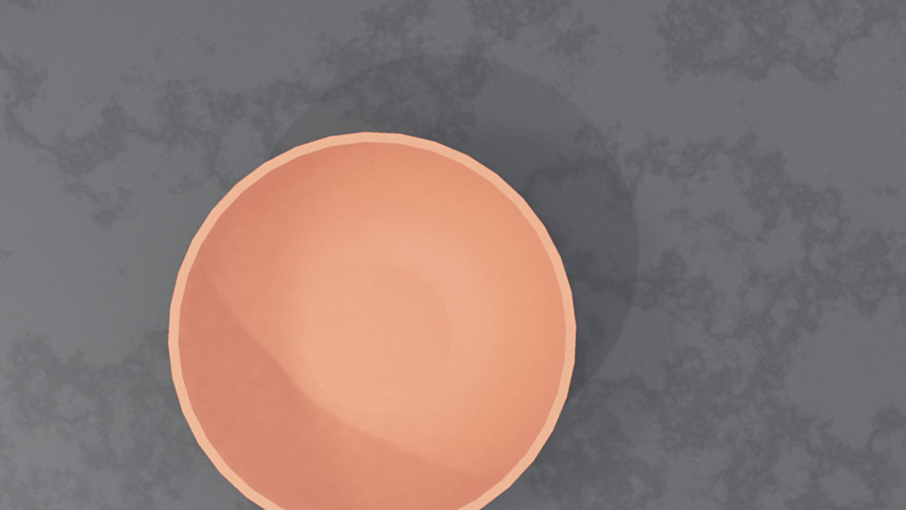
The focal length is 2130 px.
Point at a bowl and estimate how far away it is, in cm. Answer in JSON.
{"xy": [371, 329], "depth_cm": 71.2}
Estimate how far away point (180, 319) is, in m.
0.667
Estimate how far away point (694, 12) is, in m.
0.723
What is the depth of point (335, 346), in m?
0.711
